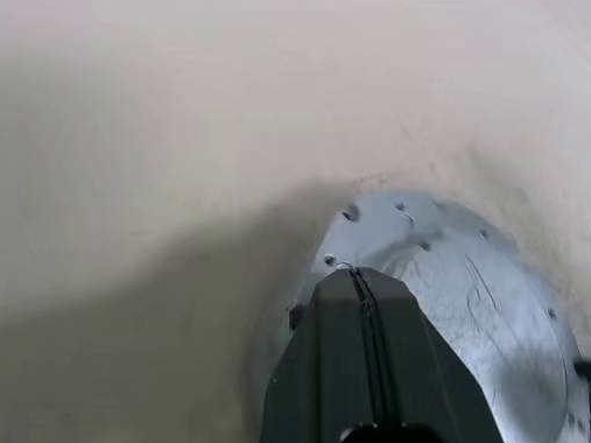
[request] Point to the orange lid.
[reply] orange lid not found
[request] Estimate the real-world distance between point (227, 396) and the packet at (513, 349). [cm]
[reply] not in the image
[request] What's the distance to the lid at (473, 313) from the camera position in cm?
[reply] 11.8 cm
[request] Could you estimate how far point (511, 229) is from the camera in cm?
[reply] 20.6 cm
